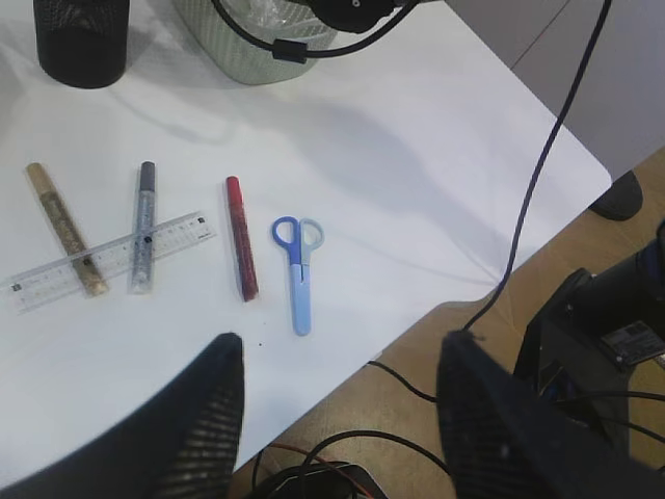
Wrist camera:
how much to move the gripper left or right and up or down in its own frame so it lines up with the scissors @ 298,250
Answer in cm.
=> Left by 3.8 cm and down by 11.9 cm
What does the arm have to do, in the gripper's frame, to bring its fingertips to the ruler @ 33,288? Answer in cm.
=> Left by 23.0 cm, down by 10.6 cm and forward by 24.6 cm
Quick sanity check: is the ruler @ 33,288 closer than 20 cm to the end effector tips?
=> No
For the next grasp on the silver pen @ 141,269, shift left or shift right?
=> Left
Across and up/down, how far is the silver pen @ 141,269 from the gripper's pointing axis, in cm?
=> Left by 16.1 cm and down by 10.6 cm
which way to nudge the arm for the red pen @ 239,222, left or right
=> Left
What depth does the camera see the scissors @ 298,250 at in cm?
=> 49.3 cm
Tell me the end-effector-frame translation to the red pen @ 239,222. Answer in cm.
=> Left by 9.3 cm, down by 9.0 cm and forward by 34.8 cm
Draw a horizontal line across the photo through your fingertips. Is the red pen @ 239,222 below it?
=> No
